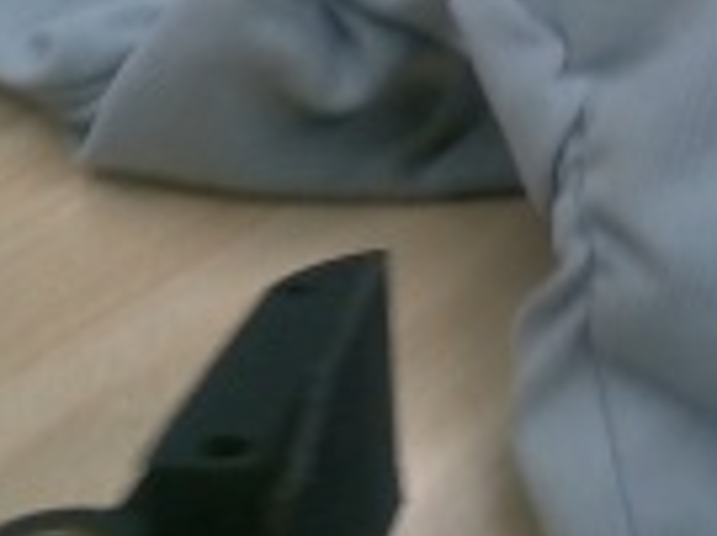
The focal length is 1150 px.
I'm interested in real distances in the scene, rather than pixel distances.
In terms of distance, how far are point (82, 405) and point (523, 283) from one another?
52 mm

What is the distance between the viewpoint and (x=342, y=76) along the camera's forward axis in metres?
0.14

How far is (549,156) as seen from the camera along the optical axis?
12.4 cm

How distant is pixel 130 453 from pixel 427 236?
0.139 ft

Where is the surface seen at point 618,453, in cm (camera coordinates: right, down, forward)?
(2.4, 1.7, 10.5)

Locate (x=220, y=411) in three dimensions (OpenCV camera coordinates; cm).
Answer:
(-0.8, 0.9, 7.6)

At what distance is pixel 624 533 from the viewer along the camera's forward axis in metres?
0.10

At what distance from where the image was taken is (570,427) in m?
0.11

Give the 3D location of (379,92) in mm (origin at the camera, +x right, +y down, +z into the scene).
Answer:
(3, -22, 143)

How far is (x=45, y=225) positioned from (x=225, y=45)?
0.106ft

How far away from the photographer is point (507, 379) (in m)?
0.13

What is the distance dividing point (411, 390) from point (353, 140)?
35 mm

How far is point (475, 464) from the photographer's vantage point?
0.12 metres

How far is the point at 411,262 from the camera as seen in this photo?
0.453ft

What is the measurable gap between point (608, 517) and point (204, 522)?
0.142 ft

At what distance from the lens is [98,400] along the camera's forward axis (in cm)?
13.2

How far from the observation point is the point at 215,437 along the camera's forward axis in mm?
73
